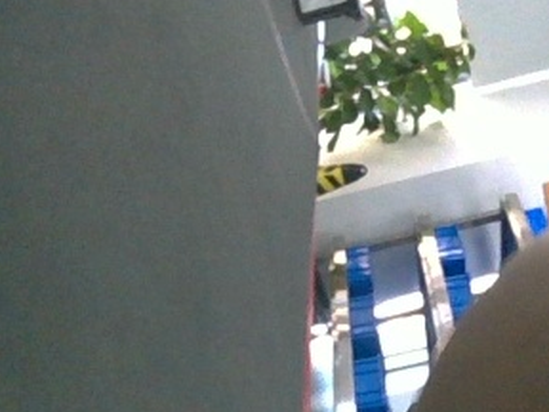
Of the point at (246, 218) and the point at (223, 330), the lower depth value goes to the point at (223, 330).
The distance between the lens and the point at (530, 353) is 3 inches.
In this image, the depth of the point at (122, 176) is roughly 22 inches.
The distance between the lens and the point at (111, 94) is 23 inches.
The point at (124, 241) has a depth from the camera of 21 inches.
